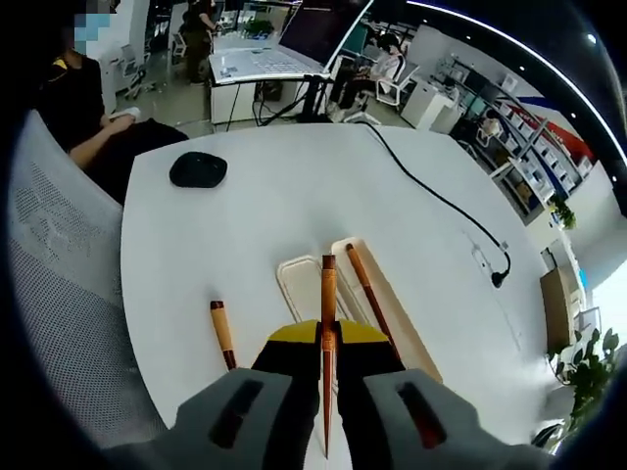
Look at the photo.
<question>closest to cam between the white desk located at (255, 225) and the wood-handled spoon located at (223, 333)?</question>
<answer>wood-handled spoon</answer>
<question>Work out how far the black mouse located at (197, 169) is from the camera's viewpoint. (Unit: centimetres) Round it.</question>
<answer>26</answer>
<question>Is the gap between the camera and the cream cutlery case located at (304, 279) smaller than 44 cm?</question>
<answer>yes</answer>
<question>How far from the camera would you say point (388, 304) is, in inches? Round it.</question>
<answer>9</answer>
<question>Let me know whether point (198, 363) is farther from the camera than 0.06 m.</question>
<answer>yes</answer>
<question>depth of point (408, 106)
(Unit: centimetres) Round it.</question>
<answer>283</answer>
